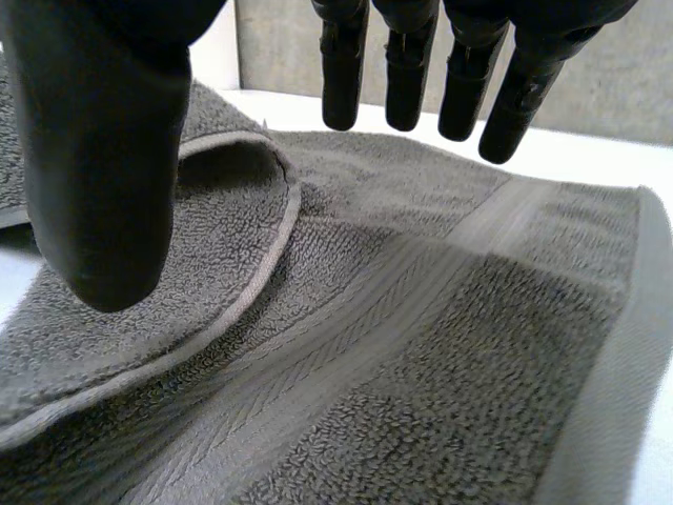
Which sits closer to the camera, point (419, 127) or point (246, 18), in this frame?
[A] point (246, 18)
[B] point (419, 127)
[B] point (419, 127)

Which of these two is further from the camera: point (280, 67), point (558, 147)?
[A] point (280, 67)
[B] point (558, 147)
[A] point (280, 67)

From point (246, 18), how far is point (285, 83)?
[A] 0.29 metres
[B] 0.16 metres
[B] 0.16 metres

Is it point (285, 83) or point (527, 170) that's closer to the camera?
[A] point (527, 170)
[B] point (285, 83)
[A] point (527, 170)

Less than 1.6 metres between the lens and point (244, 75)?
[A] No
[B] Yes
[B] Yes

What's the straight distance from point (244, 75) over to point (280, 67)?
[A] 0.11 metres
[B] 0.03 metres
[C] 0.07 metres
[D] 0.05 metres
[A] 0.11 metres

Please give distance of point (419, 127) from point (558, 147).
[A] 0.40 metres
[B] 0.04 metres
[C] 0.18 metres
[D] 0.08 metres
[C] 0.18 metres

